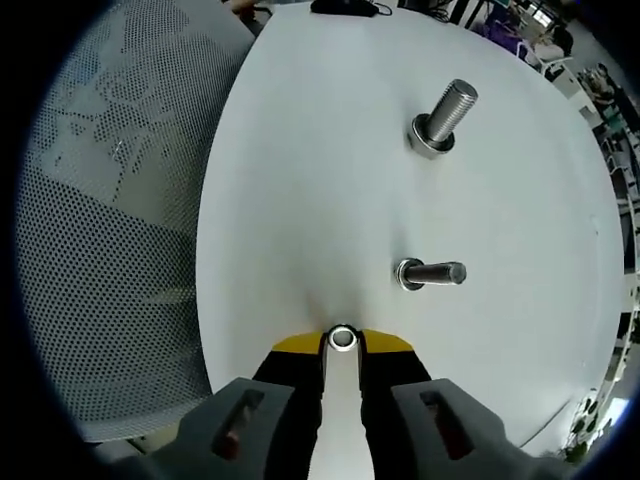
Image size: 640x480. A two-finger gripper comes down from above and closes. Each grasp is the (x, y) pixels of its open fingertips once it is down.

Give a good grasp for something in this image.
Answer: [[416, 99], [472, 137]]

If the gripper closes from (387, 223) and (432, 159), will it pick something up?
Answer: No

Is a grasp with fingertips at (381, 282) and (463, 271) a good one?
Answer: Yes

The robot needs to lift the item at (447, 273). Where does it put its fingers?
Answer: [[396, 314], [449, 234]]

